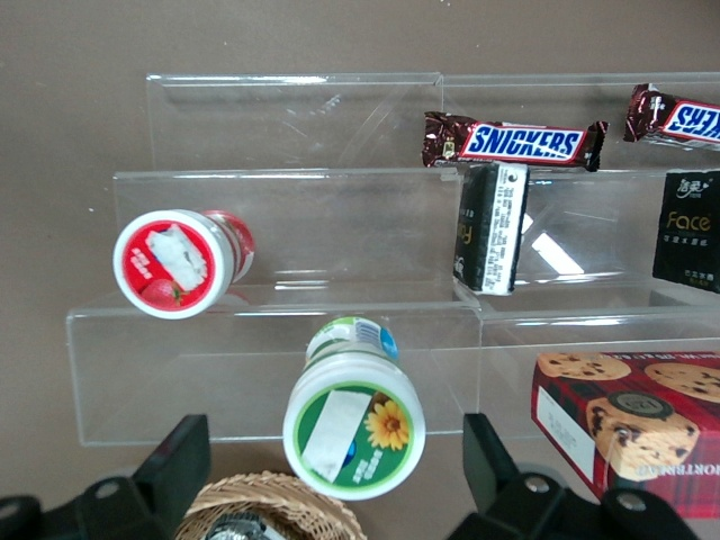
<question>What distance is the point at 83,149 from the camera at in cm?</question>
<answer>~36.4 centimeters</answer>
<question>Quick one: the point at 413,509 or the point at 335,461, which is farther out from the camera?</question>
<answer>The point at 413,509</answer>
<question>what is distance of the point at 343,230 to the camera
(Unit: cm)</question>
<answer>~37.8 centimeters</answer>
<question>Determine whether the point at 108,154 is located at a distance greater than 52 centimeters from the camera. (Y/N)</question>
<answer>N</answer>
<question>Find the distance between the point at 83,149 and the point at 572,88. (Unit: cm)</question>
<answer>~42.2 centimeters</answer>
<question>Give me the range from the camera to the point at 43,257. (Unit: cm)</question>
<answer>~37.6 centimeters</answer>
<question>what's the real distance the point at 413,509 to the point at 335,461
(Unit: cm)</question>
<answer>~31.5 centimeters</answer>
